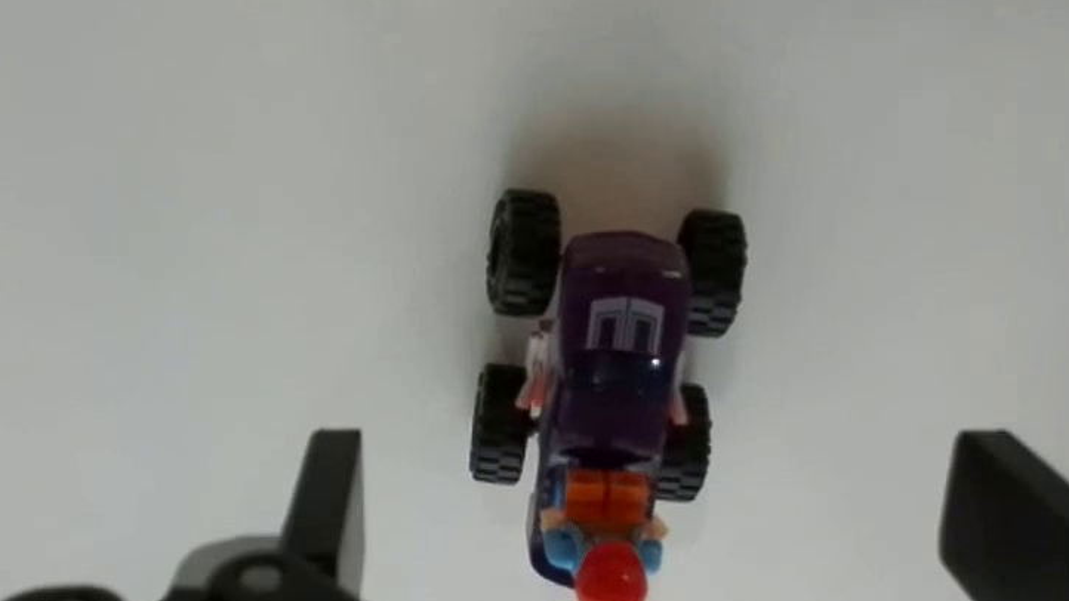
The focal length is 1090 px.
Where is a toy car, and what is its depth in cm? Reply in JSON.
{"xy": [643, 289], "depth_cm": 20.6}
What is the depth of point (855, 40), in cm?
22.8
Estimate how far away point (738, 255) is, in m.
0.222
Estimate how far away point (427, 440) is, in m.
0.264
